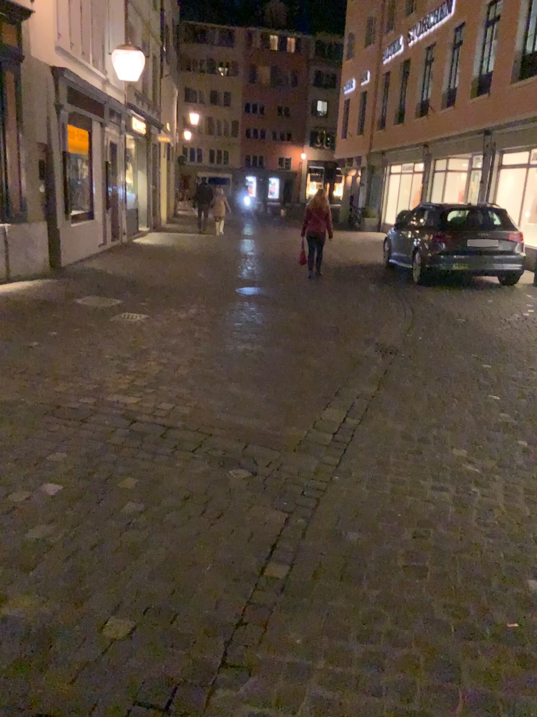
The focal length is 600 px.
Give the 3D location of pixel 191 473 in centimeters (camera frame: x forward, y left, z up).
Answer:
(307, 39, -58)

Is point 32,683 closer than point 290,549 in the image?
Yes

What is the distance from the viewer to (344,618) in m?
2.08

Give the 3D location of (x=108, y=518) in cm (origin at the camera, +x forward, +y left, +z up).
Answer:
(258, 68, -68)

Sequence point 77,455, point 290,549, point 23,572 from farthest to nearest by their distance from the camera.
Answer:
1. point 77,455
2. point 290,549
3. point 23,572

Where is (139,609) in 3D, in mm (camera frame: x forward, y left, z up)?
(2065, 438, -853)

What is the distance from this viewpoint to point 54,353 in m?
4.91

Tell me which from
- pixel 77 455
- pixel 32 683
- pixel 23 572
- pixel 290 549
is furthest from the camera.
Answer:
pixel 77 455

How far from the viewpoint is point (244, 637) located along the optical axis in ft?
6.49

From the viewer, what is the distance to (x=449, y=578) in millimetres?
2286

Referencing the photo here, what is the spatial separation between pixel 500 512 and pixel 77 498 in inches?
75.5

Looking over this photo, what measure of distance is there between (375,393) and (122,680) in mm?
3047

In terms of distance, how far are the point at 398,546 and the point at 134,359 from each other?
2.99m

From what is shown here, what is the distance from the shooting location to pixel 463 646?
76.5 inches

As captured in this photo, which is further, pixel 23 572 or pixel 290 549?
pixel 290 549

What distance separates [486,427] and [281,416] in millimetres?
1314

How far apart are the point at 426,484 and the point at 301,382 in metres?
1.72

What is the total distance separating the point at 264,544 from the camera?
251 cm

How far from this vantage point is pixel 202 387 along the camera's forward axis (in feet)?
14.2

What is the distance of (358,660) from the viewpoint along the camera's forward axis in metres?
1.89

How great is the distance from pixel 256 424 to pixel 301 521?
1125 millimetres

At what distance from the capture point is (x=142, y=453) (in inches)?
127
